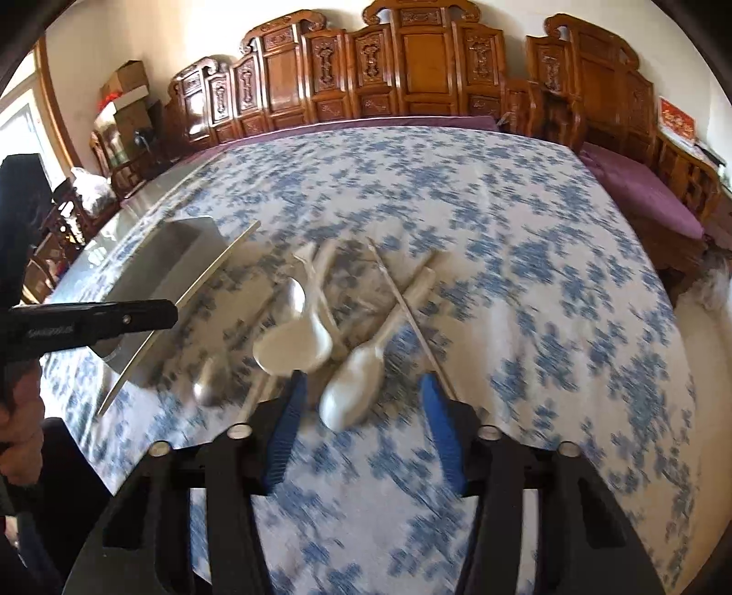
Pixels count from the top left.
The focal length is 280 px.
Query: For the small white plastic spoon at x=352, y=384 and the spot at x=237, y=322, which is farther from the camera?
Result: spot at x=237, y=322
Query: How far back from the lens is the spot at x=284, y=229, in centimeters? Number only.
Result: 33.4
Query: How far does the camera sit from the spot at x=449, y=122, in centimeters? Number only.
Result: 88.7
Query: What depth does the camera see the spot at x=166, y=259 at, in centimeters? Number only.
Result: 32.5
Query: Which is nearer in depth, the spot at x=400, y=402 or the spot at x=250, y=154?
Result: spot at x=400, y=402
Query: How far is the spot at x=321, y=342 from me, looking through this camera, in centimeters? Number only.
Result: 20.7
